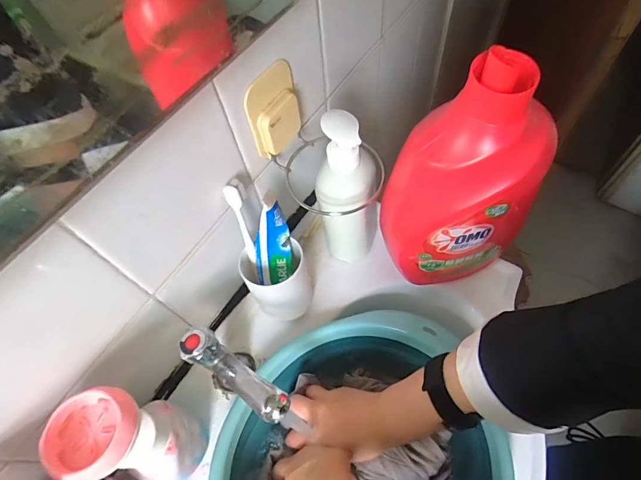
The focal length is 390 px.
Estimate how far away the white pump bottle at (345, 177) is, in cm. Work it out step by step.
Opposite edges: (353, 115), (340, 260)
Physical size ≈ 17.6 cm
Apparent size = √((353 − 340)² + (260 − 115)²) = 146 px
Distance from the camera = focal length × physical size ÷ apparent size = 390 × 17.6 ÷ 146 = 47.0 cm
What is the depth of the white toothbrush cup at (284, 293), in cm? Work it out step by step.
Opposite edges: (242, 251), (306, 311)
Physical size ≈ 10.6 cm
Apparent size = √((306 − 242)² + (311 − 251)²) = 88 px
Distance from the camera = focal length × physical size ÷ apparent size = 390 × 10.6 ÷ 88 = 47.0 cm
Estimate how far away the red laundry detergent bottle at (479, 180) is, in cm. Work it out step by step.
Opposite edges: (527, 55), (413, 283)
Physical size ≈ 26.7 cm
Apparent size = √((527 − 413)² + (283 − 55)²) = 255 px
Distance from the camera = focal length × physical size ÷ apparent size = 390 × 26.7 ÷ 255 = 40.8 cm
